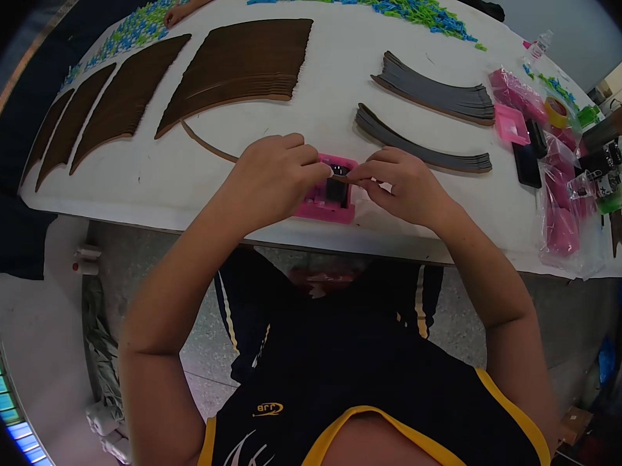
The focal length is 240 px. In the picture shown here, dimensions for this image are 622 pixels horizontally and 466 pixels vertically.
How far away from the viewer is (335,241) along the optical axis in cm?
43.0

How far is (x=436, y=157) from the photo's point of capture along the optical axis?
38.4 centimetres

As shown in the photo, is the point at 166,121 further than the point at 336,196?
Yes

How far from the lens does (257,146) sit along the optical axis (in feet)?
0.805

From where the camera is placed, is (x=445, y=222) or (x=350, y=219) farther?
(x=350, y=219)

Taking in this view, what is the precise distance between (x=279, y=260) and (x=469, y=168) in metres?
0.866

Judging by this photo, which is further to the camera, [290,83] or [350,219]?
[290,83]

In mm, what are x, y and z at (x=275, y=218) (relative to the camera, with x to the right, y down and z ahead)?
(-39, -16, 257)

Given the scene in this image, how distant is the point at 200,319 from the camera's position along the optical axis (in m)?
1.039

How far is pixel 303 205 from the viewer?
33.5cm

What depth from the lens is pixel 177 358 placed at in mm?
247

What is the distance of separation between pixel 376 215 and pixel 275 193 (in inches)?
7.97

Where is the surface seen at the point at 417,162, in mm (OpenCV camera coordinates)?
(137, -92, 277)

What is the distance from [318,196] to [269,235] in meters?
0.144

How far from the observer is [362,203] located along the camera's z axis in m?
0.374

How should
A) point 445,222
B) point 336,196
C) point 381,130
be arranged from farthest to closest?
point 381,130 → point 336,196 → point 445,222

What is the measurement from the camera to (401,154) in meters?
0.293

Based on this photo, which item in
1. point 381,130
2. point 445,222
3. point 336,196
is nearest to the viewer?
point 445,222

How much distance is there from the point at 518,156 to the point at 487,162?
11.9 cm

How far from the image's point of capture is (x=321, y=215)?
344mm

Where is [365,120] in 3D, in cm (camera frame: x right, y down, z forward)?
(9.9, -20.5, 39.3)

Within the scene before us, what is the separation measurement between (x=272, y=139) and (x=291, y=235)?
0.205 m

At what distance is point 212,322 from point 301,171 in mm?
1046
